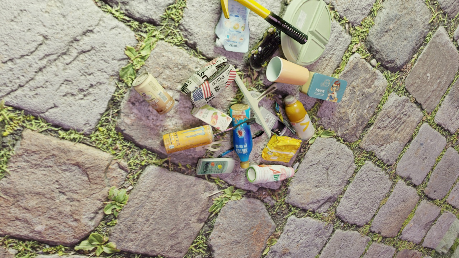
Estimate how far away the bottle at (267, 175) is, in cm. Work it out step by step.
Opposite edges: (246, 174), (294, 173)
Real size across the view ≈ 17.9 cm
Apparent size = √((294 - 246)² + (174 - 173)²) = 48 px
Focal length ≈ 330 px
Distance = focal length · real size / apparent size = 330 · 17.9 / 48 = 123.1 cm
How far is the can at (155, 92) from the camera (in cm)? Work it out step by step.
Opposite edges: (137, 76), (169, 111)
Real size across the view ≈ 12.9 cm
Apparent size = √((169 - 137)² + (111 - 76)²) = 47 px
Distance = focal length · real size / apparent size = 330 · 12.9 / 47 = 90.6 cm
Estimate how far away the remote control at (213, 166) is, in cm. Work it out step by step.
Opposite edges: (196, 166), (234, 165)
Real size across the view ≈ 12.8 cm
Apparent size = √((234 - 196)² + (166 - 165)²) = 38 px
Distance = focal length · real size / apparent size = 330 · 12.8 / 38 = 111.2 cm
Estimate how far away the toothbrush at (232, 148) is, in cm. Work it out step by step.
Opposite edges: (217, 157), (263, 131)
Real size across the view ≈ 18.3 cm
Apparent size = √((263 - 217)² + (157 - 131)²) = 53 px
Distance = focal length · real size / apparent size = 330 · 18.3 / 53 = 113.9 cm
